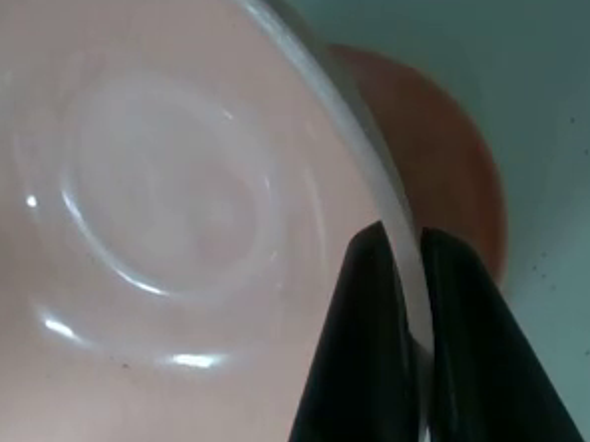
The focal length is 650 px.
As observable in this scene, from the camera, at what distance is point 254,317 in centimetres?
16.1

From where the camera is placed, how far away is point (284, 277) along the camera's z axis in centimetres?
15.3

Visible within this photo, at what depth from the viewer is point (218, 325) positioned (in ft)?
0.549

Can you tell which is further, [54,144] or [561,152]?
[561,152]

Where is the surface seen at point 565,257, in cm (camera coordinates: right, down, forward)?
(9.0, 1.2, 20.9)

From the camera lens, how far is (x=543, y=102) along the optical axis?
245 millimetres

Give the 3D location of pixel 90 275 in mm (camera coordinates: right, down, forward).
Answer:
(-53, 15, 176)

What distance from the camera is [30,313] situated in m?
0.179

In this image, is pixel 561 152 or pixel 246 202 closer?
pixel 246 202

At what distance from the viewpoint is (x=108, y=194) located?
6.57 inches

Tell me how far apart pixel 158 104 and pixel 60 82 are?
24 millimetres

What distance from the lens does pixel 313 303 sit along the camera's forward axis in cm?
14.8

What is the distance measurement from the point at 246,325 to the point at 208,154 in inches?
1.71

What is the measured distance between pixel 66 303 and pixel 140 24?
8.0 cm

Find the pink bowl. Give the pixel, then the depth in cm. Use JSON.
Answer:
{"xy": [68, 249], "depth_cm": 17.6}

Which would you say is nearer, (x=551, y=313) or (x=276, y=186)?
(x=276, y=186)

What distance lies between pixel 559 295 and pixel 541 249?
1.8 cm

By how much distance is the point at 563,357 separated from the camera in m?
0.189
